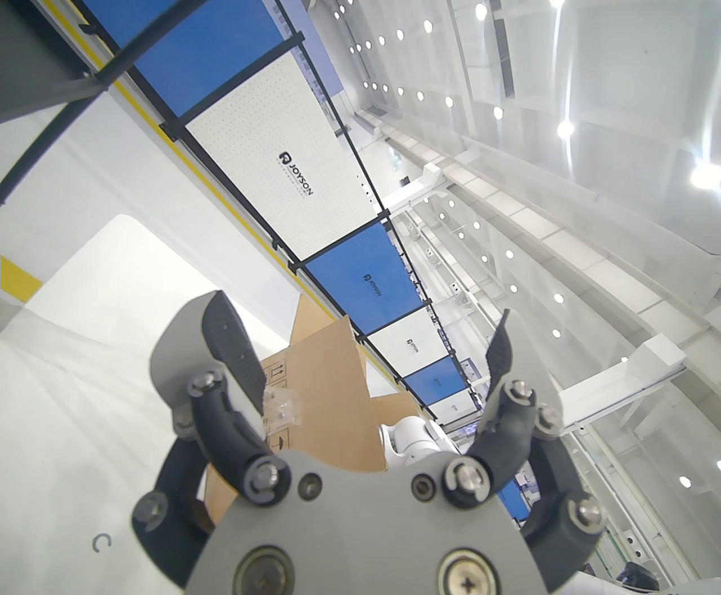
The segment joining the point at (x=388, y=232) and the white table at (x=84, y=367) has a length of 2.72 meters.
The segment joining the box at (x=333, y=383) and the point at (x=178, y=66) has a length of 2.45 meters.
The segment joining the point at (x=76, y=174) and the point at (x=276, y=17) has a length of 1.58 meters.
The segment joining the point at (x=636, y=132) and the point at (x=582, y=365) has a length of 7.10 meters.
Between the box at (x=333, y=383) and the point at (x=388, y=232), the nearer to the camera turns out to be the box at (x=333, y=383).
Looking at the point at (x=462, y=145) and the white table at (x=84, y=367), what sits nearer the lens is the white table at (x=84, y=367).
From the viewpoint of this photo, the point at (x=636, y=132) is 5.00 meters away.
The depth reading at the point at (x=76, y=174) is 1.04 meters.
